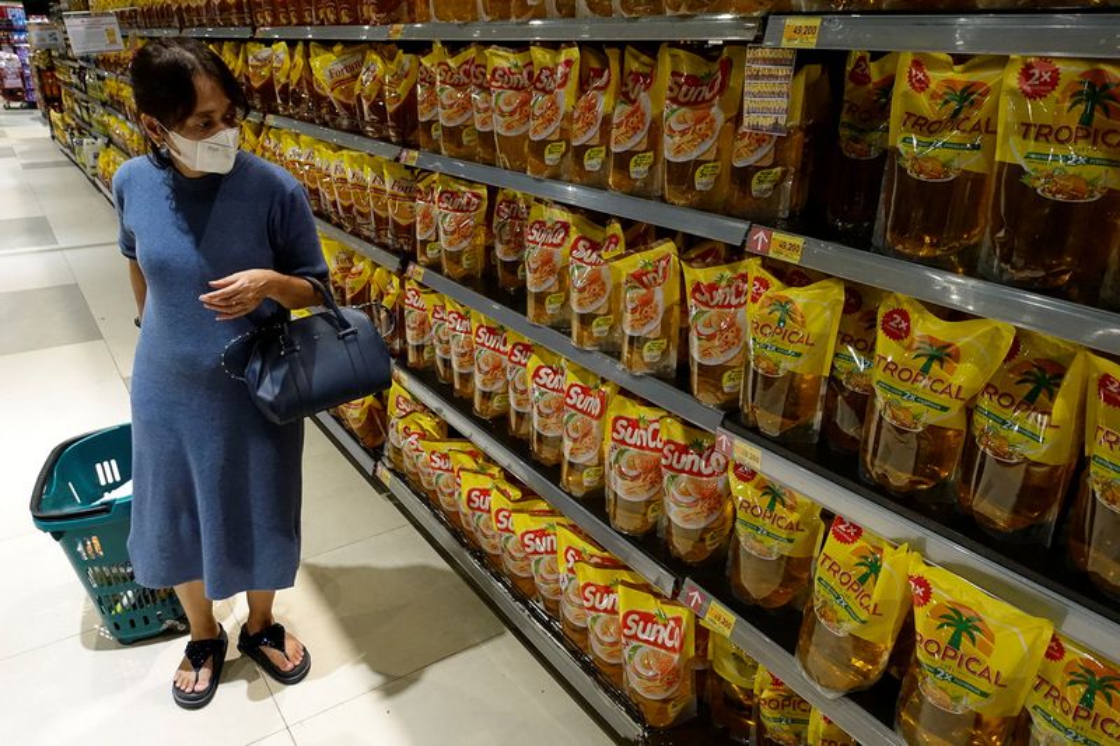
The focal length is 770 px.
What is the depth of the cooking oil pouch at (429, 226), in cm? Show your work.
Opposite edges: (426, 173), (428, 267)
Physical size ≈ 30.5 cm
Size in the image = √((428 − 426)² + (267 − 173)²) = 94 px
Distance = focal length × physical size ÷ size in the image = 770 × 30.5 ÷ 94 = 249.8 cm
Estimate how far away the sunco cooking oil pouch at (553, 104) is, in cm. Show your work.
Opposite edges: (554, 49), (550, 179)
Physical size ≈ 31.8 cm
Size in the image = √((554 − 550)² + (179 − 49)²) = 130 px
Distance = focal length × physical size ÷ size in the image = 770 × 31.8 ÷ 130 = 188.4 cm
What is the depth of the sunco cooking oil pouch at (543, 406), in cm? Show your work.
Opposite edges: (545, 349), (545, 465)
Physical size ≈ 32.0 cm
Size in the image = 465 − 349 = 116 px
Distance = focal length × physical size ÷ size in the image = 770 × 32.0 ÷ 116 = 212.4 cm
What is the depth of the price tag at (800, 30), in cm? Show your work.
Opposite edges: (782, 32), (819, 32)
Physical size ≈ 5.7 cm
Size in the image = 819 − 782 = 37 px
Distance = focal length × physical size ÷ size in the image = 770 × 5.7 ÷ 37 = 118.6 cm
